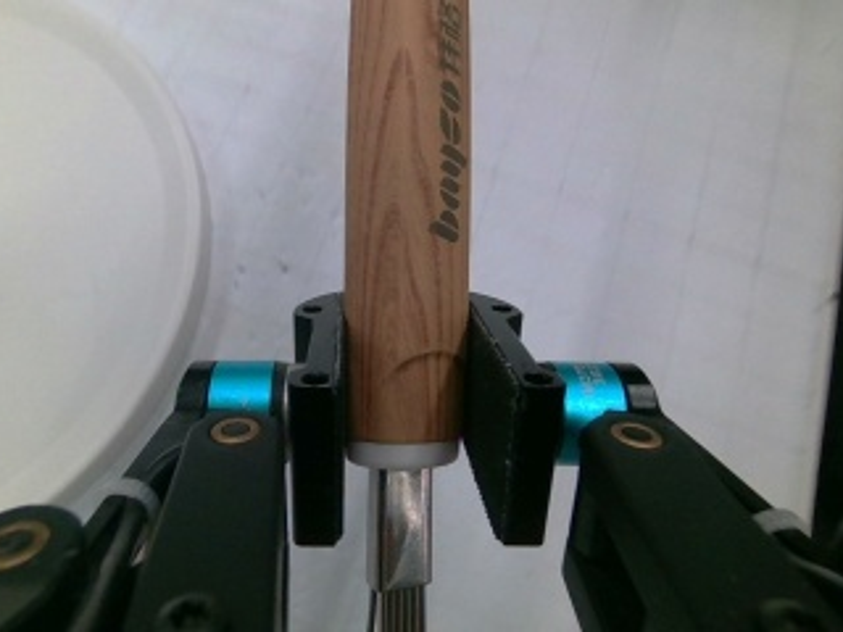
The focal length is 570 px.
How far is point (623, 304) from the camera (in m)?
0.192
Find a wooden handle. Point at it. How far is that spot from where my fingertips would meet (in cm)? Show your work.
Where the fingertips would meet: at (396, 354), depth ≈ 11.4 cm
Wooden handle: at (407, 72), depth ≈ 9.2 cm
Ahead = object depth − fingertip depth = 9.2 − 11.4 = -2.2 cm
Right of the fingertips ≈ 0.0 cm
Down from the fingertips ≈ -4.7 cm
Total distance = √(ahead² + right² + down²) = √((-2.2)² + 0.0² + (-4.7)²) = 5.2 cm
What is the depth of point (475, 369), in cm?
9.1
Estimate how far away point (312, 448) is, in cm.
7.9
